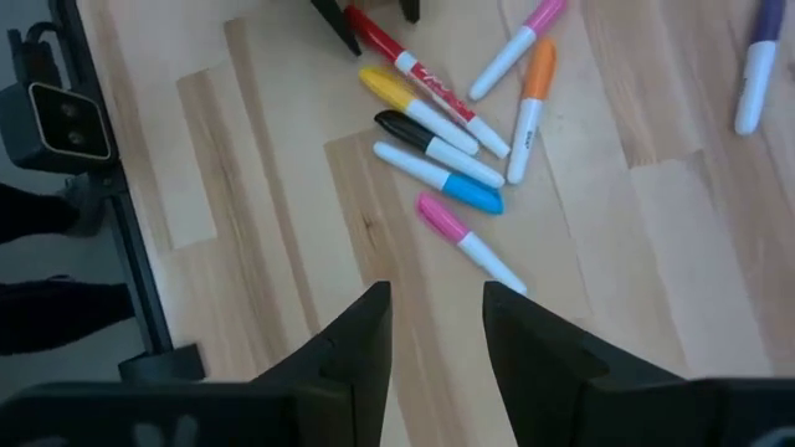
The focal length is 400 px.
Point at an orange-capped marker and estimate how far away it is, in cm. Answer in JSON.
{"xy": [544, 57], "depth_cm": 23.9}
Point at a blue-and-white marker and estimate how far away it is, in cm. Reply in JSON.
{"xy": [760, 61], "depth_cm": 22.6}
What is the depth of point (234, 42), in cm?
27.0
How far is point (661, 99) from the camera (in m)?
0.241
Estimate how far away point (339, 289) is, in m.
0.264
